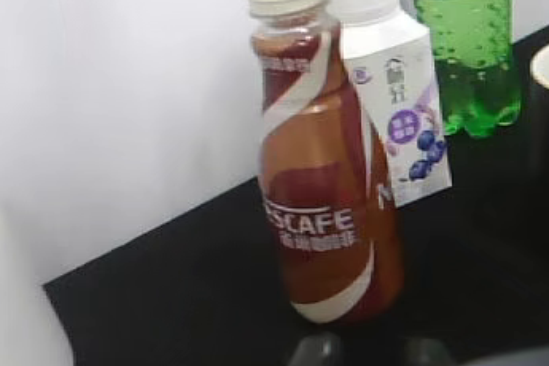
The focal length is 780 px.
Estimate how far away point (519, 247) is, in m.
0.384
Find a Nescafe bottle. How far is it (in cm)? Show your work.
Location: (320, 148)
Edges: (262, 145), (373, 126)
Apparent span = sqrt((373 - 262)**2 + (145 - 126)**2) = 113 px
True span ~ 4.8 cm
Depth = focal length * true span / apparent span = 780 * 4.8 / 113 = 33.1 cm
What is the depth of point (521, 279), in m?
0.361
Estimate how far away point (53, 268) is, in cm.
42.6
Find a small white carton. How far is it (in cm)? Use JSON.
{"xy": [392, 94], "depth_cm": 41.3}
